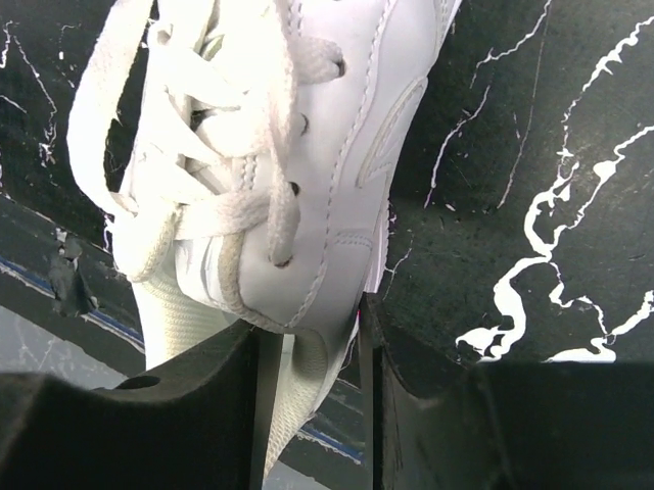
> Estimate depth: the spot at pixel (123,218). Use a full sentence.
The image puts the spot at pixel (123,218) at a depth of 10.6 cm.
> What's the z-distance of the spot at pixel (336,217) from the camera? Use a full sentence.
The distance from the camera to the spot at pixel (336,217) is 11.0 cm.
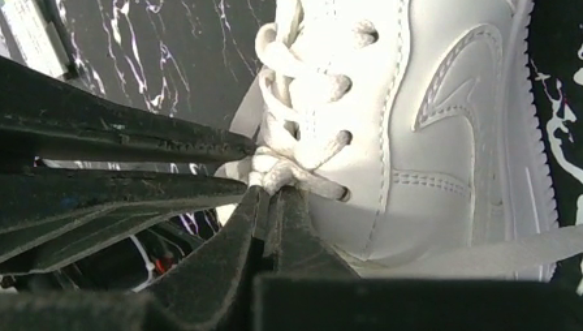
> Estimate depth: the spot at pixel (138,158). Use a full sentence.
The image puts the spot at pixel (138,158) at a depth of 15.5 cm.
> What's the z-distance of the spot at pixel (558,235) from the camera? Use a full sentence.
The distance from the camera to the spot at pixel (558,235) is 19.1 cm.
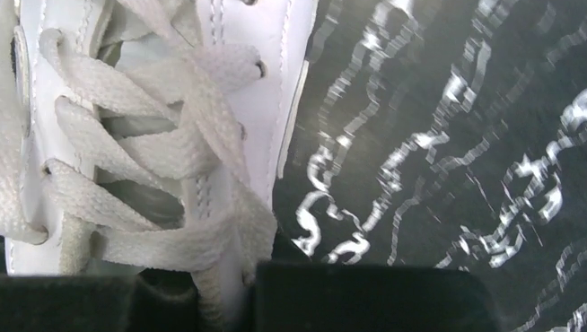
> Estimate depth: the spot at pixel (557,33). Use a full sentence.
The image puts the spot at pixel (557,33) at a depth of 25.5 cm.
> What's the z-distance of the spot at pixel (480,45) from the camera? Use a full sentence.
The distance from the camera to the spot at pixel (480,45) is 25.5 cm.
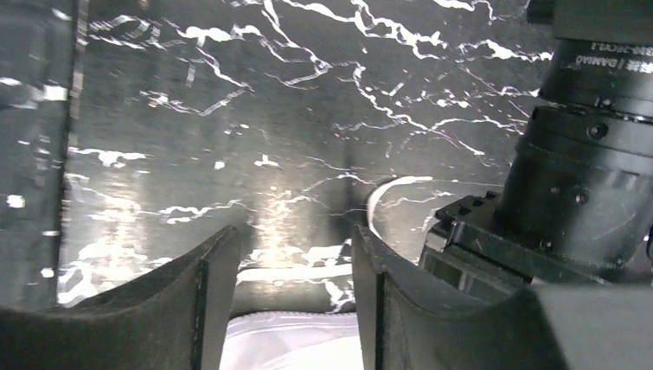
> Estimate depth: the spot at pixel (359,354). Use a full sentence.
The image puts the spot at pixel (359,354) at a depth of 21.7 cm.
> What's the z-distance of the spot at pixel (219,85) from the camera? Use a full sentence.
The distance from the camera to the spot at pixel (219,85) is 27.5 cm.
